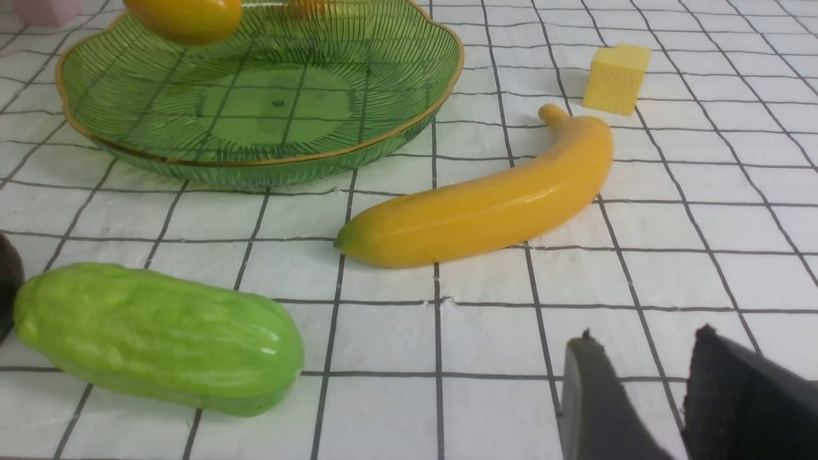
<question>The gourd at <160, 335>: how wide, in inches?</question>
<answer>1.8in.</answer>
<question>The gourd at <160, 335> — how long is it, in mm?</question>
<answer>111mm.</answer>
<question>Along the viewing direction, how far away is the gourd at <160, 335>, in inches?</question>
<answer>8.3in.</answer>
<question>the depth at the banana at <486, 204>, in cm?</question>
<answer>28.9cm.</answer>
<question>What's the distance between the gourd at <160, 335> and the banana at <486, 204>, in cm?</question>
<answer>15.8cm.</answer>
